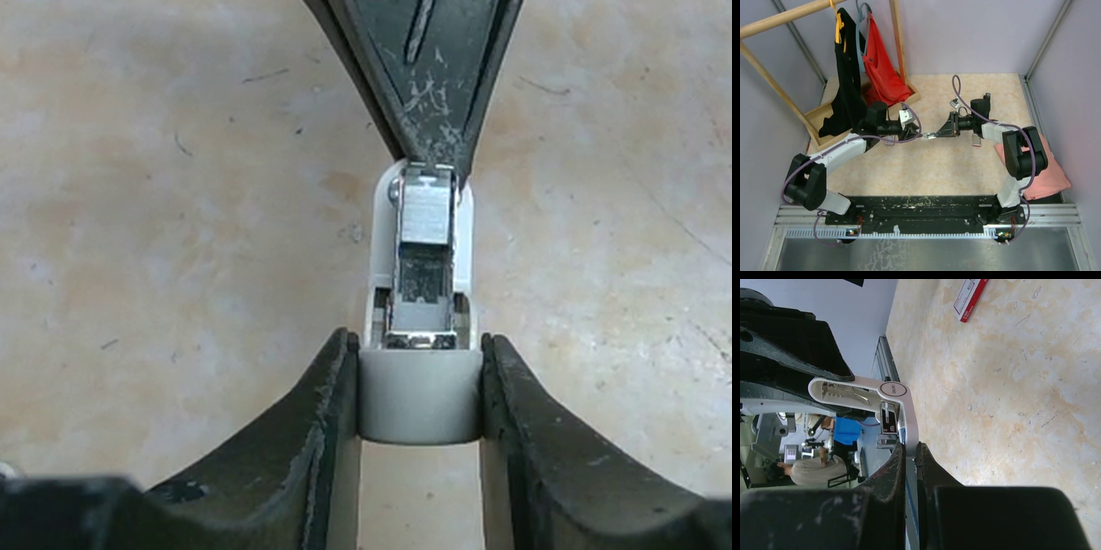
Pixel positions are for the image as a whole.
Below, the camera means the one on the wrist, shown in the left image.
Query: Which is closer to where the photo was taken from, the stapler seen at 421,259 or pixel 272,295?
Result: The stapler seen at 421,259
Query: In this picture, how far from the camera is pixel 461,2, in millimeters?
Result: 197 mm
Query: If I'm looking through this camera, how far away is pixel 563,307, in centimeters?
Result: 32 cm
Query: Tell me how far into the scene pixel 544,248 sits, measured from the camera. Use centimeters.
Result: 33 cm
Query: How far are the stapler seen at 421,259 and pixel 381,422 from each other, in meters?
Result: 0.06 m
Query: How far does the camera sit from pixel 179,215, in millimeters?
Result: 354 mm
